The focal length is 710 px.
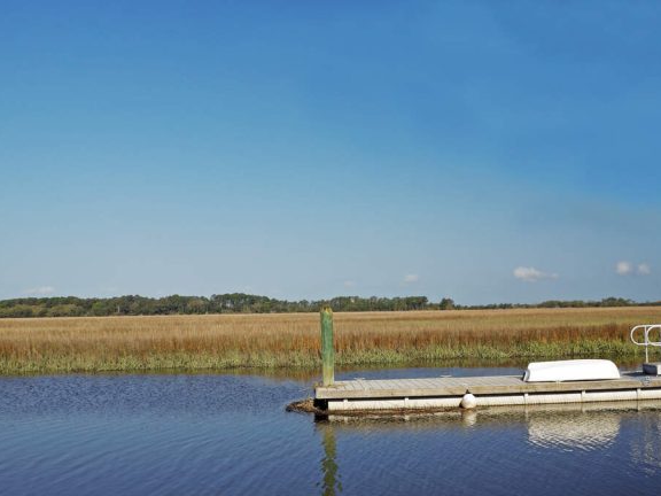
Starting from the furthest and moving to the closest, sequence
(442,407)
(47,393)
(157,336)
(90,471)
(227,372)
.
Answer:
1. (157,336)
2. (227,372)
3. (47,393)
4. (442,407)
5. (90,471)

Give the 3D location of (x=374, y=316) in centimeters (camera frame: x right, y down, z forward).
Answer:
(493, 762, 7923)

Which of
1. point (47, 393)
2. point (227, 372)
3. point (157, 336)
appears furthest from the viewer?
point (157, 336)

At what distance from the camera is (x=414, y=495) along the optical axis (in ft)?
35.4

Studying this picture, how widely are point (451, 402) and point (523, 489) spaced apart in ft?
23.0

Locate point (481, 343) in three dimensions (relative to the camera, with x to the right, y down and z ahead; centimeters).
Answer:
(661, 420, 3097)

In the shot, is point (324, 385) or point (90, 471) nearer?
point (90, 471)

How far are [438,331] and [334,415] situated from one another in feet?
53.6

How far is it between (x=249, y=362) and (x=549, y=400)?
47.9 ft

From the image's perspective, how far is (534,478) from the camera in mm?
11494

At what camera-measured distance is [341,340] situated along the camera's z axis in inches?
1239

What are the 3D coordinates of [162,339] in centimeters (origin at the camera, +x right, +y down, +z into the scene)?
(-756, 412, 3250)

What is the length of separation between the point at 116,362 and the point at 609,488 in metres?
23.6

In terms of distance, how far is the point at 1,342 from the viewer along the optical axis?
32.6 m

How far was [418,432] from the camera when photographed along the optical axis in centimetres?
1541

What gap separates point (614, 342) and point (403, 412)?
16.3 metres

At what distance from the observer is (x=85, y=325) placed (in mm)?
57719

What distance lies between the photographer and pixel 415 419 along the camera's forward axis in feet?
55.4

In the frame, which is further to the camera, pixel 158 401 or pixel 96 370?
pixel 96 370

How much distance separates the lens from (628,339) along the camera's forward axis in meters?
31.0

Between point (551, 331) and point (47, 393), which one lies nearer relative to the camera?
point (47, 393)

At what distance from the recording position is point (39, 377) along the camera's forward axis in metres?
28.1

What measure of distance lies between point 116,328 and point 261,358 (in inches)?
778
